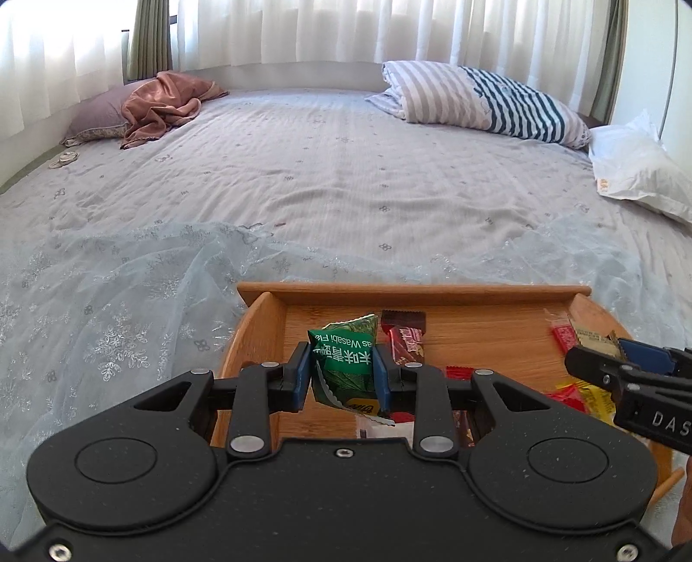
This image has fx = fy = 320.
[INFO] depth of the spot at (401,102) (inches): 36
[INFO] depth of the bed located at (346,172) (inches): 21
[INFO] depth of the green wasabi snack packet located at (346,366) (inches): 6
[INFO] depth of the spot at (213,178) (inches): 20
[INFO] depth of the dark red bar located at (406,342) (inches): 9
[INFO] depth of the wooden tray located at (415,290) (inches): 11
